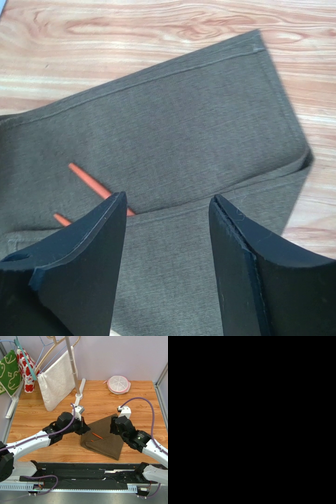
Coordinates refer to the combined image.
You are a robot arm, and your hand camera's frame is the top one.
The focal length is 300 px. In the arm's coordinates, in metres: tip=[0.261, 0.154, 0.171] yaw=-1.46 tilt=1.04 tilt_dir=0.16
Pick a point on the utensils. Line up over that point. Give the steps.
Utensils: at (91, 182)
Where the gripper would land: (184, 208)
Offset right in the picture ~ -0.096 m
Offset up in the picture ~ 0.028 m
Picture right, in the arm's axes = (cos(yaw), sin(yaw)) = (cos(-1.46), sin(-1.46)) = (0.111, -0.994)
Picture up, in the arm's axes = (-sin(yaw), cos(yaw)) = (0.994, 0.111)
Move = offset right * picture right + offset up * picture up = -0.096 * (0.111, -0.994) + 0.028 * (0.994, 0.111) = (0.017, 0.099) m
New position = tip + move = (0.261, 0.154) + (0.017, 0.099) = (0.278, 0.253) m
Length of the move = sqrt(0.017**2 + 0.099**2) = 0.100 m
Lined up before the move (within 0.02 m)? 0.100 >= 0.02, so no
